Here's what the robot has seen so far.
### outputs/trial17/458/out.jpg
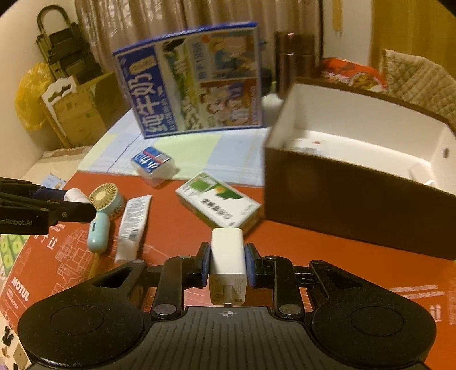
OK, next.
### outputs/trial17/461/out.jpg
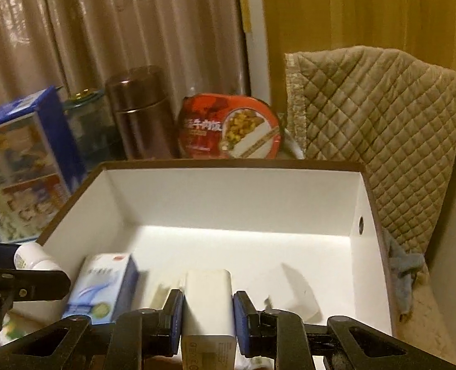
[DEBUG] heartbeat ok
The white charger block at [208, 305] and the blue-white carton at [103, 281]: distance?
25.6 centimetres
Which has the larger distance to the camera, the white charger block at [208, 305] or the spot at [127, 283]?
the spot at [127, 283]
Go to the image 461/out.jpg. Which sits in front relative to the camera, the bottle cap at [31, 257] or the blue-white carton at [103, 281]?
the bottle cap
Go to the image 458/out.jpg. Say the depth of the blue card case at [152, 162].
35.3 centimetres
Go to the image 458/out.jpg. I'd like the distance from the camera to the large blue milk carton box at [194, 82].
36.2 centimetres
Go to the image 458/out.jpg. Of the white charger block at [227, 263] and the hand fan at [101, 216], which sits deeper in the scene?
the hand fan
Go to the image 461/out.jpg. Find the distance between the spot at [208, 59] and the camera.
138.4 centimetres
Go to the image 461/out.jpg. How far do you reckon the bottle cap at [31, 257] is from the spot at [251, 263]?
27.0 centimetres
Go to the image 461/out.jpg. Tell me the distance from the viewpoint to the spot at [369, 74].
53.3 centimetres
